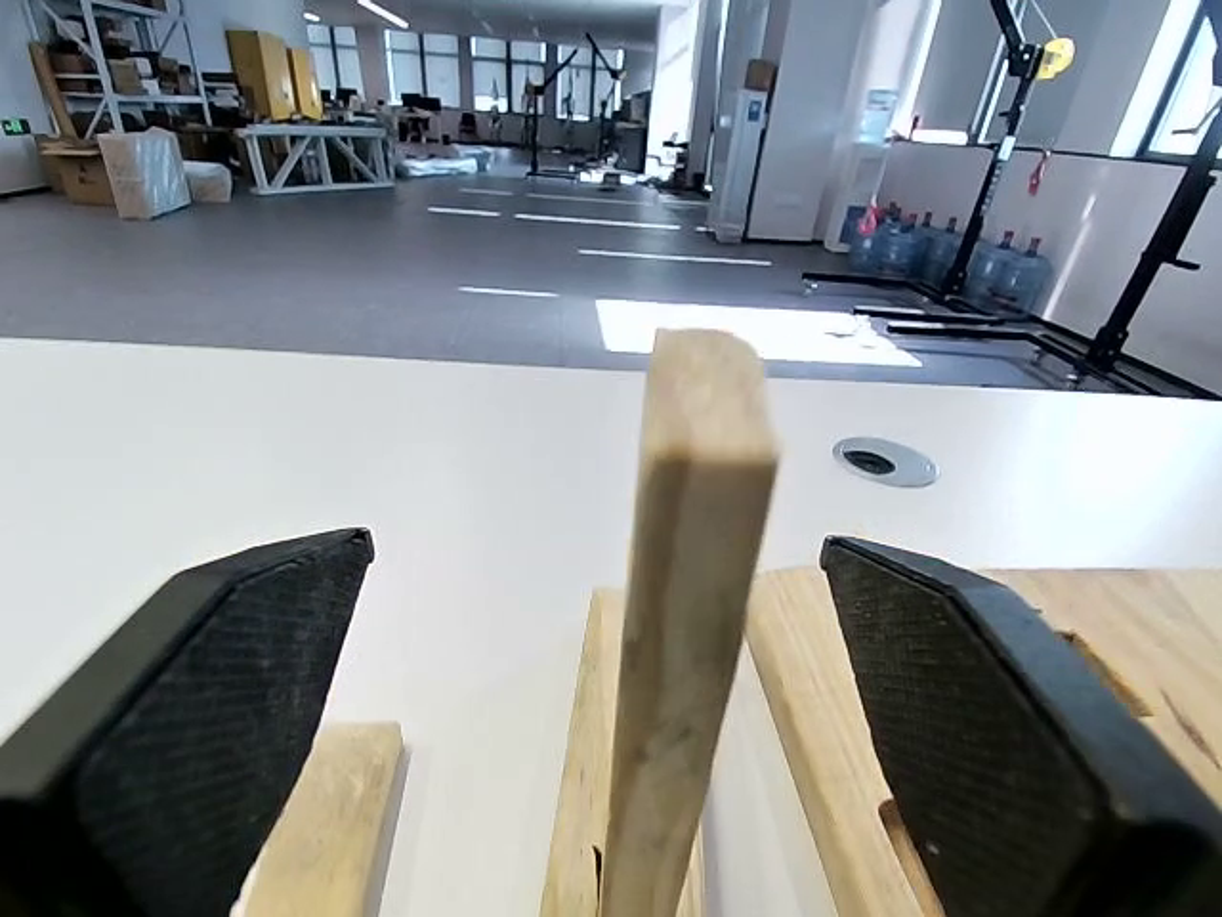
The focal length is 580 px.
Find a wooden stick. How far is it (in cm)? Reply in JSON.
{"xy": [707, 434], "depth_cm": 4.9}
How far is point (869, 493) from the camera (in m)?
0.319
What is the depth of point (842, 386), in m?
0.452
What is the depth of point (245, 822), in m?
0.064
